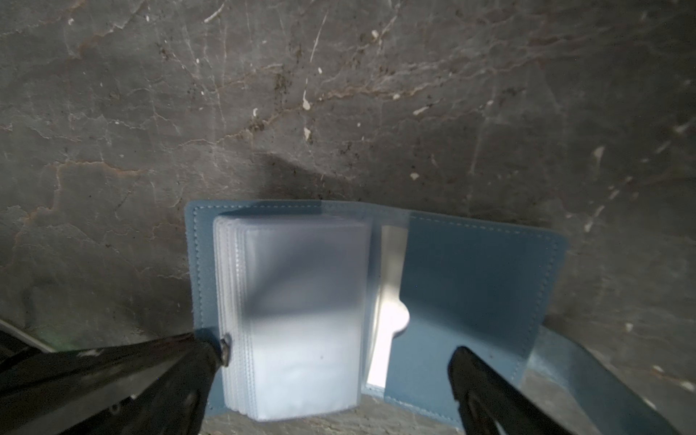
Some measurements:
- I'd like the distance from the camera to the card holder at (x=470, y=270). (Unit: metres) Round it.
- Estimated at 0.10 m.
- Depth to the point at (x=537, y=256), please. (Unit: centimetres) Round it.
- 10 cm or so.
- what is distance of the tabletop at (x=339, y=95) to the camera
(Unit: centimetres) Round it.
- 11 cm or so.
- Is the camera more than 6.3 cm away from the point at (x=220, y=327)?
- Yes.
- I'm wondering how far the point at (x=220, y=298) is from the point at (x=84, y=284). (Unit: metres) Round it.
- Roughly 0.18 m in a straight line.
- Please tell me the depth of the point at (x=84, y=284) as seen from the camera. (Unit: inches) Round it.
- Depth: 8 in.
